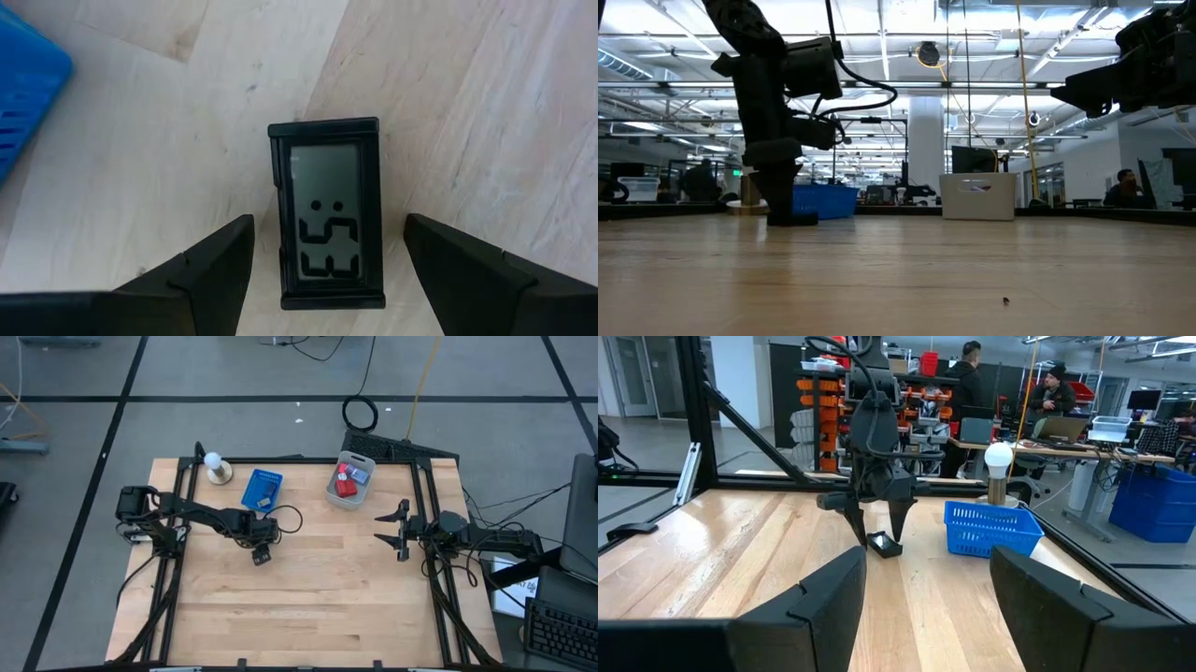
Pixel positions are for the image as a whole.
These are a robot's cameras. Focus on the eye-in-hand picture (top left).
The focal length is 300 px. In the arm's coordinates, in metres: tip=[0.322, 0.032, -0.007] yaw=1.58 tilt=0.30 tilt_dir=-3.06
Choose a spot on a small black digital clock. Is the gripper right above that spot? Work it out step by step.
Small black digital clock: at (327, 224)
Spot straight below the gripper: (329, 223)
Offset right in the image ≈ -0.001 m
Offset up in the image ≈ 0.001 m
Image right, in the arm's axes = (cos(yaw), sin(yaw)) = (cos(1.58), sin(1.58)) = (-0.009, 1.000)
Image up, in the arm's axes = (-sin(yaw), cos(yaw)) = (-1.000, -0.009)
Move = offset right * image right + offset up * image up = -0.001 * (-0.009, 1.000) + 0.001 * (-1.000, -0.009) = (-0.001, -0.001) m
Target = tip + move = (0.322, 0.032) + (-0.001, -0.001) = (0.321, 0.031) m
Length of the move = sqrt((-0.001)^2 + (-0.001)^2) = 0.001 m
Lined up (within 0.02 m)? 0.001 < 0.02, so yes
